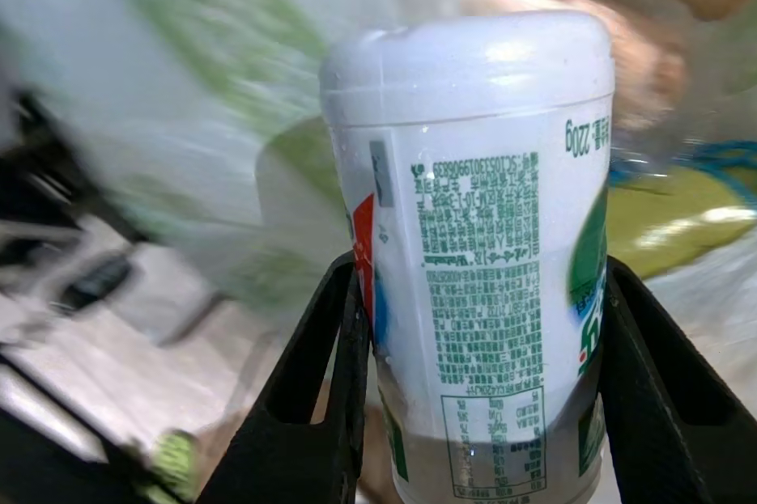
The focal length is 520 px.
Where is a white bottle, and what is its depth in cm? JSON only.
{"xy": [468, 98], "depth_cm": 6.6}
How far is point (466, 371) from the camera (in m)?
0.082
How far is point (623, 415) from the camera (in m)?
0.086
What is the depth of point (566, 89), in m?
0.069
